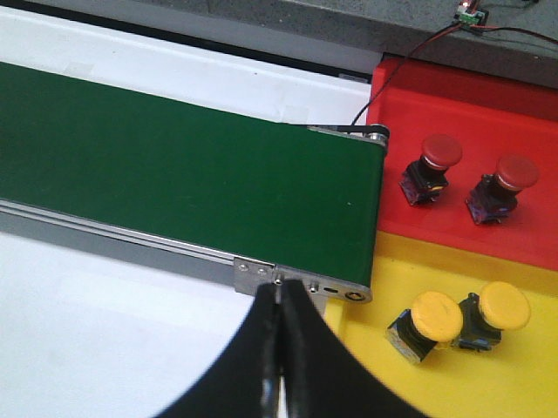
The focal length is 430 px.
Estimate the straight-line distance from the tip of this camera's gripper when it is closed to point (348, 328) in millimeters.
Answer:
290

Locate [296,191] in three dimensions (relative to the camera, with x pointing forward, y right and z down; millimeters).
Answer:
(382, 19, -7)

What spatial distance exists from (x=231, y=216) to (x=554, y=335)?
12.33 inches

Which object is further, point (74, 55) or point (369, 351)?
point (74, 55)

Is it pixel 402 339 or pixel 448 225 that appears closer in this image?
pixel 402 339

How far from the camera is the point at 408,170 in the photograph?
452 millimetres

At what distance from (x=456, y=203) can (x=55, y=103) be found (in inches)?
16.65

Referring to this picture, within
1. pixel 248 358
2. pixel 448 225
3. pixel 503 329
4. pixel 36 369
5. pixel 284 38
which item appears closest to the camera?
pixel 248 358

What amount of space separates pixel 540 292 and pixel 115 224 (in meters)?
0.395

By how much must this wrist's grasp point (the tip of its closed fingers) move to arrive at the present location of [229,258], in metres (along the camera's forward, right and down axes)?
(0.232, -0.041, 0.016)

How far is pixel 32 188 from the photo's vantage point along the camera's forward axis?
0.364m

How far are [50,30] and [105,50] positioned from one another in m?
0.086

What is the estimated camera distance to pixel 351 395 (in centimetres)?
6.4

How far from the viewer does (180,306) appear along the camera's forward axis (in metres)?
0.391

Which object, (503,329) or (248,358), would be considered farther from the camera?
(503,329)

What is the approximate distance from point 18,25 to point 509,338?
0.690 metres

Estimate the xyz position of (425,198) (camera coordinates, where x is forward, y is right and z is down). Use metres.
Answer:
(0.448, 0.155, -0.001)

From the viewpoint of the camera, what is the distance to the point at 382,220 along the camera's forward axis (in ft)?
1.369

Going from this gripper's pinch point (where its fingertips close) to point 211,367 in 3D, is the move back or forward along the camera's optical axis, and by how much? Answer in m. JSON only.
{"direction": "back", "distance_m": 0.041}

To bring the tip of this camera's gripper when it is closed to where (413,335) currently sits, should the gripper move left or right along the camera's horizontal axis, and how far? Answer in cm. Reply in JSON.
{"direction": "right", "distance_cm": 10.6}

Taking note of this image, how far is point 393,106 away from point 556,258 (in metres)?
0.246

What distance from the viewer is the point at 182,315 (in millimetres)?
386

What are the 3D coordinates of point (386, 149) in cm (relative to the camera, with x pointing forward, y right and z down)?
(41.9, 10.8, -4.9)

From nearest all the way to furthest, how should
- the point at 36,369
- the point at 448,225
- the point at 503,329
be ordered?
the point at 503,329 < the point at 36,369 < the point at 448,225

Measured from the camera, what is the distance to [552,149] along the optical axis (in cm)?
52.0

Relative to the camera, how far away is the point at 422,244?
1.343ft

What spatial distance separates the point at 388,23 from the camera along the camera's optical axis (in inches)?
19.01
